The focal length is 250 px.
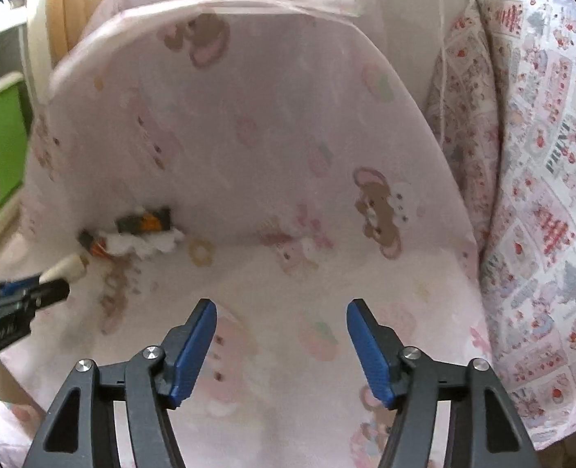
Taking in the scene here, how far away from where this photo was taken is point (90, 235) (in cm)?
23.2

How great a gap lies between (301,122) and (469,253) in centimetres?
22.9

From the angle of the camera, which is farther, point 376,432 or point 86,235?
point 86,235

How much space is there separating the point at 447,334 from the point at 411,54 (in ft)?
1.122

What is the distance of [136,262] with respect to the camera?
0.701ft

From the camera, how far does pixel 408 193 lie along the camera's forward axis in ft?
0.711

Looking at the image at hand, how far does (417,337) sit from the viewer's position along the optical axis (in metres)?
0.162

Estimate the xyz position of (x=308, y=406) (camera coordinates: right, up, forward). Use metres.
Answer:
(0.014, -0.109, 0.132)

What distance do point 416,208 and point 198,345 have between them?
0.222 meters

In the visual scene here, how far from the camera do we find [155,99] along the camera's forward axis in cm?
14.9

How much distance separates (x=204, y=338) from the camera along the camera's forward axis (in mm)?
93

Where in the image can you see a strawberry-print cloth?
(548, 167)

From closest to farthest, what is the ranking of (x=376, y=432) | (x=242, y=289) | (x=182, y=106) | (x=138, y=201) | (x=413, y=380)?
1. (x=413, y=380)
2. (x=376, y=432)
3. (x=182, y=106)
4. (x=242, y=289)
5. (x=138, y=201)

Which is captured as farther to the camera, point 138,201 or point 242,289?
point 138,201

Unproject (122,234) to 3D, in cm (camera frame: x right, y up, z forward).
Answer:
(-16.7, 0.0, 21.4)

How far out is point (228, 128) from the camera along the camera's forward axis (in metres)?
0.166

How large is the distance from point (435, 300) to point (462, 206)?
0.332ft

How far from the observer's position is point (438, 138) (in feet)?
0.962
